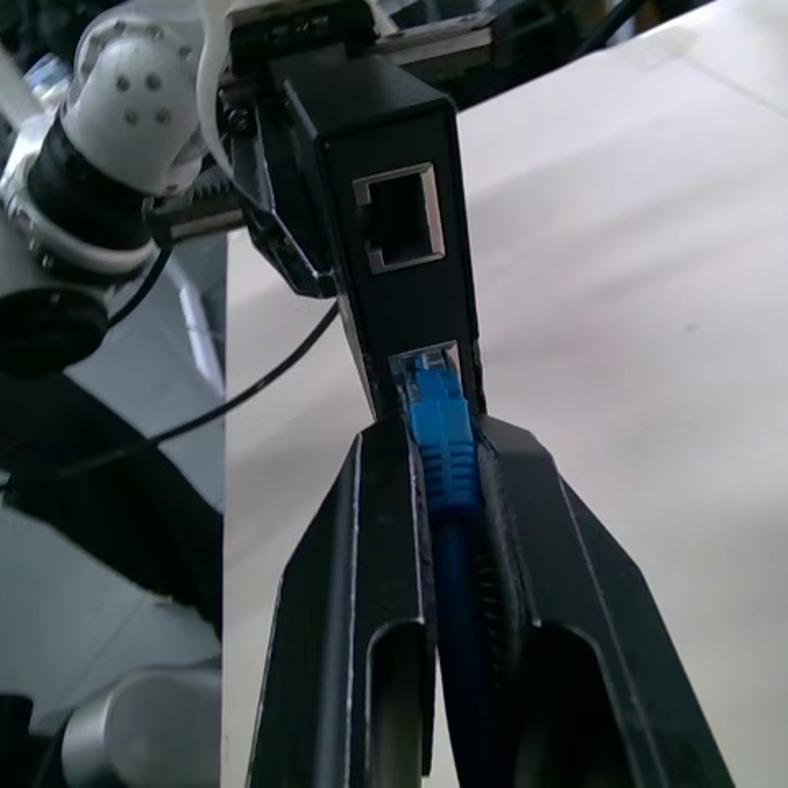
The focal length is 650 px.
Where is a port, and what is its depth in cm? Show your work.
Location: (398, 201)
Edge pixels: (392, 171), (411, 265)
Size in pixels = √((411 − 392)² + (265 − 171)²) = 96 px
Physical size ≈ 1.5 cm
Distance from the camera = focal length × physical size ÷ size in pixels = 650 × 1.5 ÷ 96 = 10.2 cm
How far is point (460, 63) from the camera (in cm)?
15.4
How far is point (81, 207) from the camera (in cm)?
24.9
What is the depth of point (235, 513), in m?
0.323
